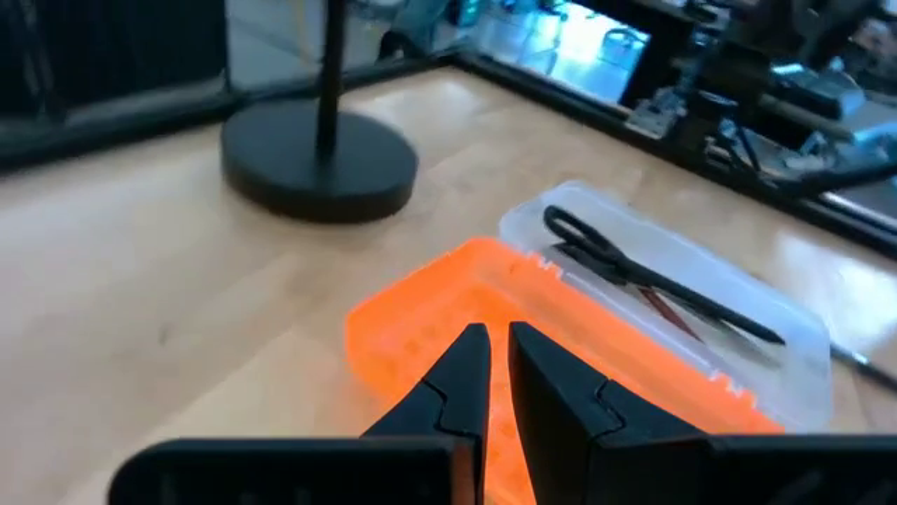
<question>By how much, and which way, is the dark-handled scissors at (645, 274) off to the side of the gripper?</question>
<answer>About 0.14 m to the right.</answer>
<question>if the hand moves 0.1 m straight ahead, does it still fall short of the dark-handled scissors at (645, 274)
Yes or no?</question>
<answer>Yes.</answer>
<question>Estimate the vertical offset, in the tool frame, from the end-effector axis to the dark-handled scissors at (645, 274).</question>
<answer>You'd move 0.08 m down.</answer>
